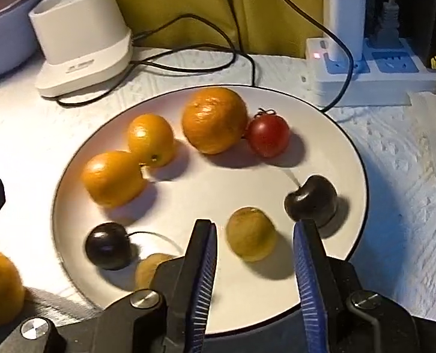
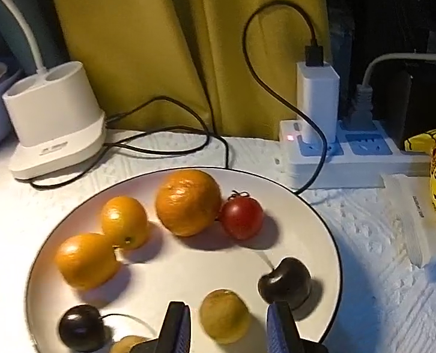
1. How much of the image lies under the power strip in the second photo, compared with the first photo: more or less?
less
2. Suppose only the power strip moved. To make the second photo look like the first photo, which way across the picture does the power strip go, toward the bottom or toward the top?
toward the top
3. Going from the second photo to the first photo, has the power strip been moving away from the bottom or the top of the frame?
the bottom
